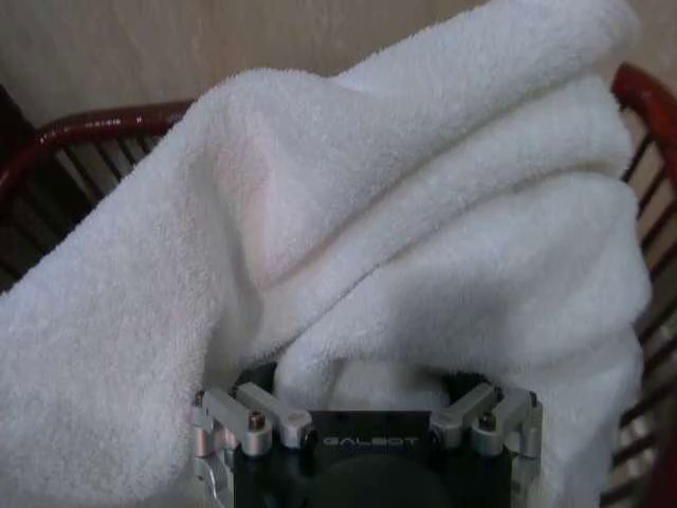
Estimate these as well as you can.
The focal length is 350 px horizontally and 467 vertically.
Order the point at <162, 79> and the point at <403, 25> by distance to the camera: which is closest?
=> The point at <403, 25>
Tell me how far into the scene the point at <277, 51> sits, measured from the camera. Round it.
=> 24 cm
Depth of the point at <80, 86> from the viewer? Round it.
=> 27 cm
How far does the point at <55, 60> lie from the point of view of this shot? Round it.
=> 26 cm
Looking at this photo, what's the depth of the point at <178, 28>? Round it.
=> 24 cm
the depth at the point at <307, 26>? Round it.
=> 23 cm
